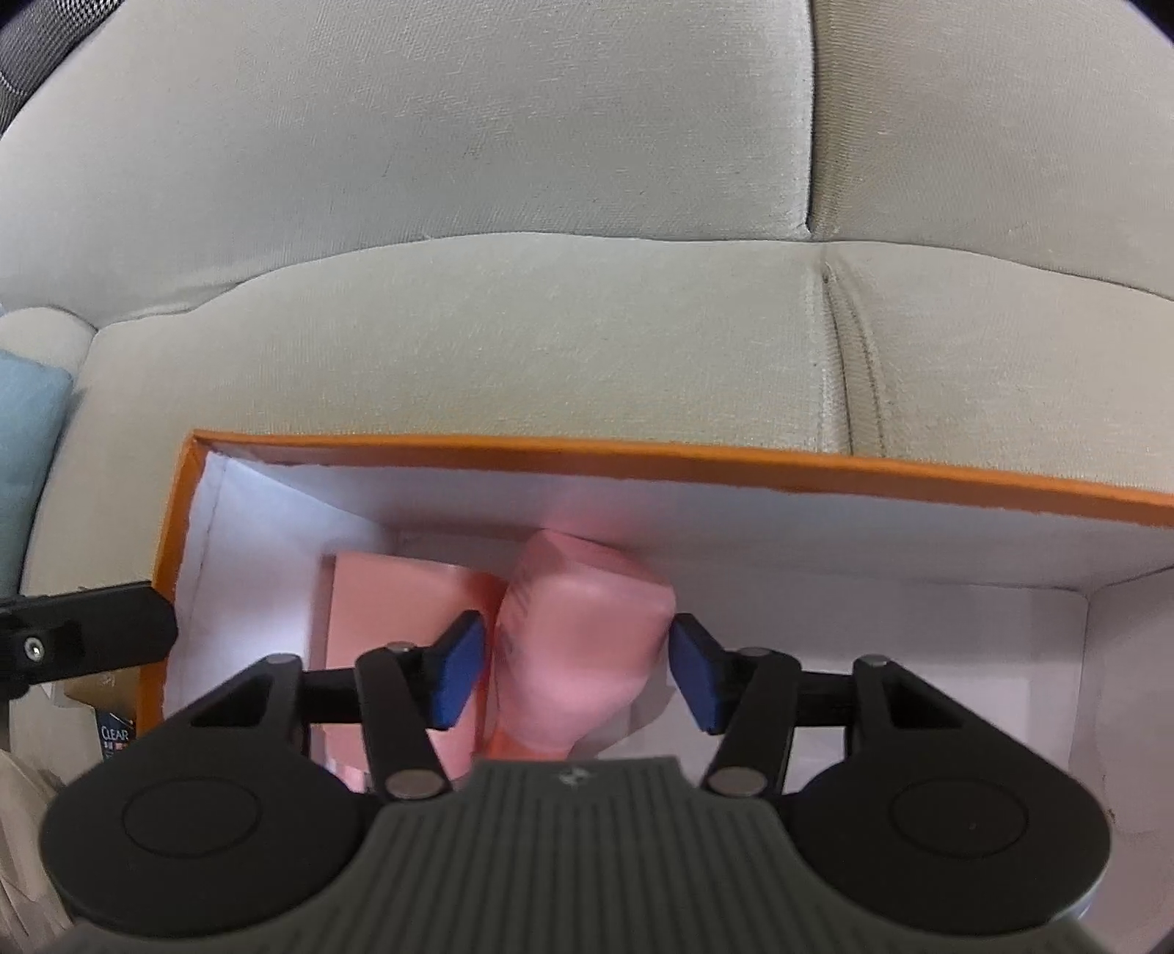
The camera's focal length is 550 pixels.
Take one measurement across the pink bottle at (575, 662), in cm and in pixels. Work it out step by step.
Real span ≈ 3.7 cm
Edges: (496, 631), (641, 689)
Span in the image = √((641 − 496)² + (689 − 631)²) = 156 px
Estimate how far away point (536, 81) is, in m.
0.21
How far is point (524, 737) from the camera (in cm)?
12.6
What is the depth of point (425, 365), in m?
0.25
